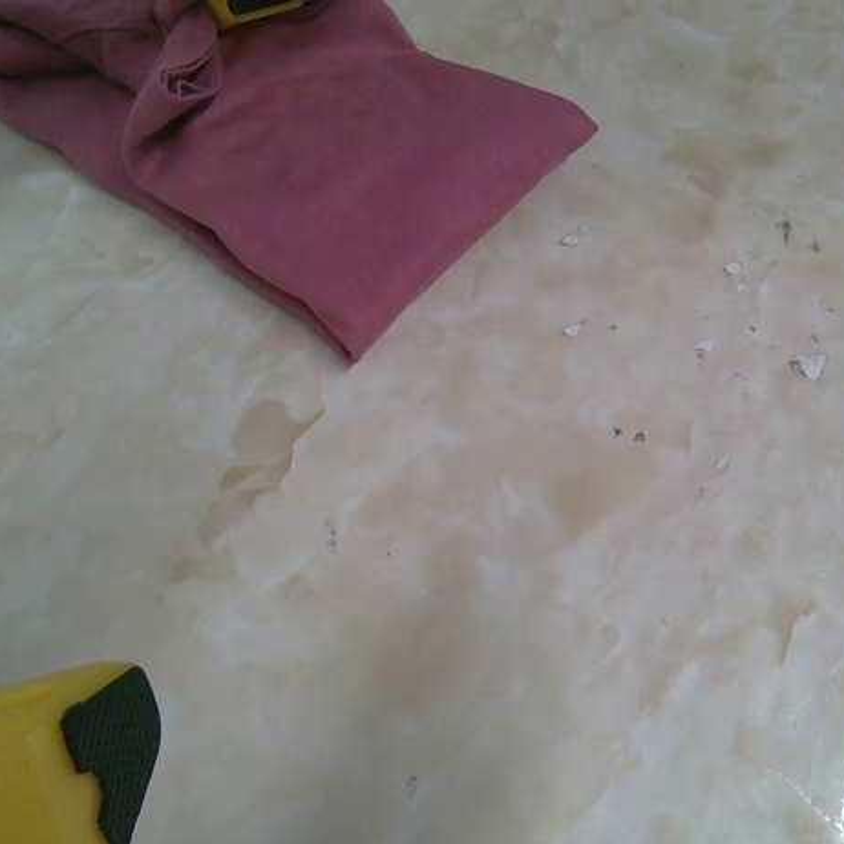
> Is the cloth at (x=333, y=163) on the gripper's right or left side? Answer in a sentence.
To line up with the cloth at (x=333, y=163), the gripper must shift left.
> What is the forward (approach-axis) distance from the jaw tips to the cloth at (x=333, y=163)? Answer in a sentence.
Ignoring sideways offset, the cloth at (x=333, y=163) is ahead of the fingertips along the gripper's axis by 24.5 centimeters.
